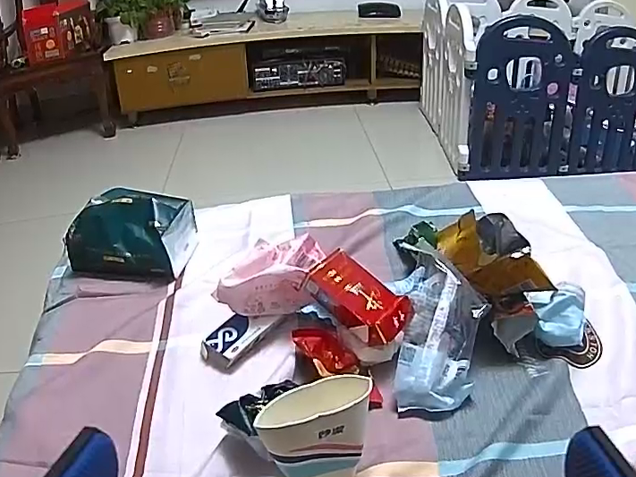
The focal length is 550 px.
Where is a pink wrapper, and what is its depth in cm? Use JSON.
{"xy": [264, 282], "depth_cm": 54.2}
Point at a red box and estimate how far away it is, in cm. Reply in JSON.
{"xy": [339, 282], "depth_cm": 52.9}
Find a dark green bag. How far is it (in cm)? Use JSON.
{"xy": [125, 230], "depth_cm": 64.0}
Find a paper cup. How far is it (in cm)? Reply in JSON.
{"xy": [314, 428], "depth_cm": 38.8}
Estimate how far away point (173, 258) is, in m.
0.649
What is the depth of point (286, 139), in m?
2.242
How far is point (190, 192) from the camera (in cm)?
191.3
